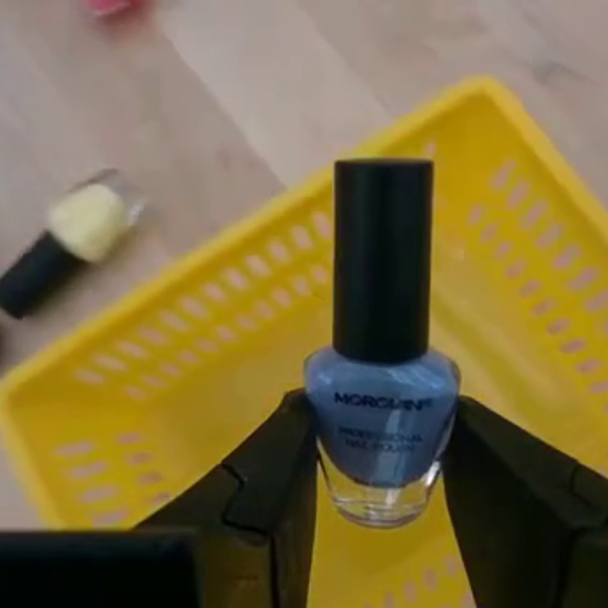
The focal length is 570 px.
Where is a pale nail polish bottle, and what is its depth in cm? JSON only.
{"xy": [382, 380], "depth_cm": 9.2}
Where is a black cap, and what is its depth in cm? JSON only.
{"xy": [382, 185], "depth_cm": 8.7}
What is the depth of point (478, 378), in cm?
18.0
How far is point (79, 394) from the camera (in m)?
0.16
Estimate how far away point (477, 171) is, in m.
0.16
